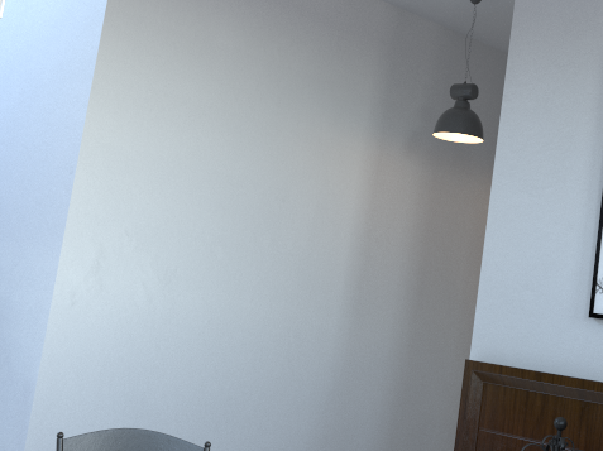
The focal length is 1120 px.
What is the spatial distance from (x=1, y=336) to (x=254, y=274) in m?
1.40

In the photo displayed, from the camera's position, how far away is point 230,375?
6.26 m

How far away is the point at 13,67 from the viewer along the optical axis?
6.34 m

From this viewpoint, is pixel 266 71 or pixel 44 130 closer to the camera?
pixel 44 130

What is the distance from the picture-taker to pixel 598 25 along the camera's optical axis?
17.4 feet

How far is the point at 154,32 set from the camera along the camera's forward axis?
19.2 ft

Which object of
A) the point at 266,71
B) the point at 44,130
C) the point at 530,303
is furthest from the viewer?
the point at 266,71

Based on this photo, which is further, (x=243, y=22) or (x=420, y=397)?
(x=420, y=397)

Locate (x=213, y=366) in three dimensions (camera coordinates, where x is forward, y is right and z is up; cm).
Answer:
(618, -48, -77)

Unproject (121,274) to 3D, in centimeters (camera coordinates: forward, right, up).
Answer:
(578, -92, -25)

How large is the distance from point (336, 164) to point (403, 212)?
65 centimetres

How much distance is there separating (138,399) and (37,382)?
590mm

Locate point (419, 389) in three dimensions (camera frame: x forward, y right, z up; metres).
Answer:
(7.24, 0.75, -1.05)

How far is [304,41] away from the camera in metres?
6.50

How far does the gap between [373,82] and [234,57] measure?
3.53ft

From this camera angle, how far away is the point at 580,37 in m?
5.37

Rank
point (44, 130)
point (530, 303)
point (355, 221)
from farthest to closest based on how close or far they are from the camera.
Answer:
point (355, 221) > point (44, 130) > point (530, 303)

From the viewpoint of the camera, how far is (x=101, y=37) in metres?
5.64

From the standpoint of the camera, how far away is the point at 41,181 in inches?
230

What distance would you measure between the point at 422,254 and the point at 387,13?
1561mm

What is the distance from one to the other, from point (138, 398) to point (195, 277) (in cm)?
70

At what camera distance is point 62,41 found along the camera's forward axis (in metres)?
5.94

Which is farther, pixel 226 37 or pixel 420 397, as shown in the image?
pixel 420 397
